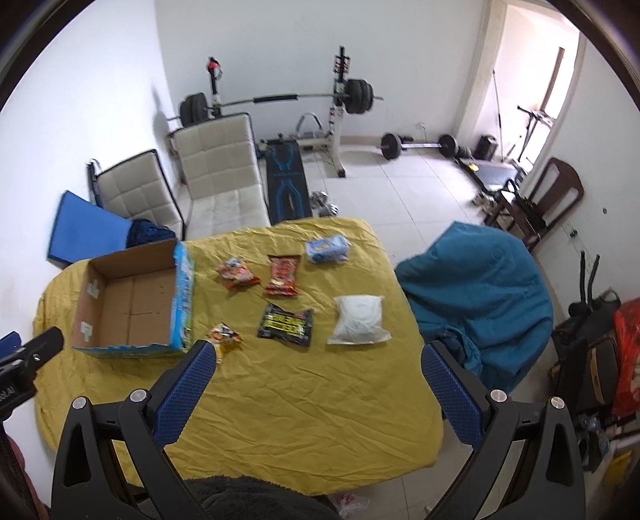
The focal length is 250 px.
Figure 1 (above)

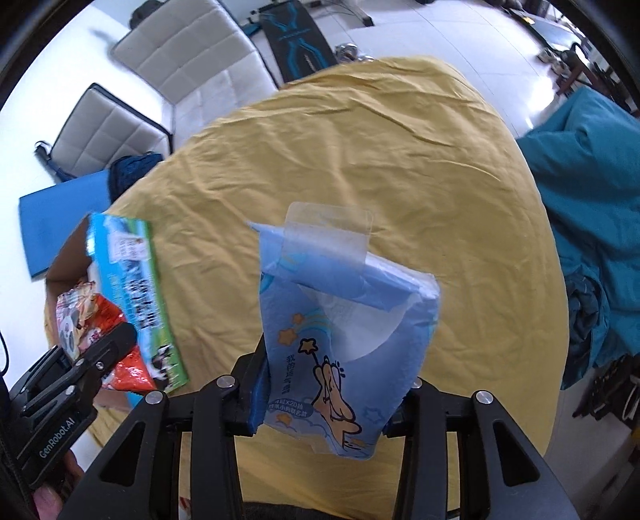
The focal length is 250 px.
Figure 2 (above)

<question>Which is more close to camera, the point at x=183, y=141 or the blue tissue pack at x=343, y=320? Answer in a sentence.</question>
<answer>The blue tissue pack at x=343, y=320 is closest.</answer>
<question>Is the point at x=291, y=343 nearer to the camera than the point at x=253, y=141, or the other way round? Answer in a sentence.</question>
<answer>The point at x=291, y=343 is nearer the lens.</answer>
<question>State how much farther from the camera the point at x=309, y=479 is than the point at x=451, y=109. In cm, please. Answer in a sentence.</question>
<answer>The point at x=309, y=479 is farther by 5 cm.</answer>
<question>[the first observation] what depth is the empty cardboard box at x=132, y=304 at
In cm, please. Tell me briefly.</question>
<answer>Somewhere near 51 cm.</answer>
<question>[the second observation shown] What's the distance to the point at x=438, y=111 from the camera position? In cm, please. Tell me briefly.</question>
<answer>Somewhere near 21 cm.</answer>
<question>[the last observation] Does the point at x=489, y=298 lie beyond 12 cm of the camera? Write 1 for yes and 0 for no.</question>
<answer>1</answer>
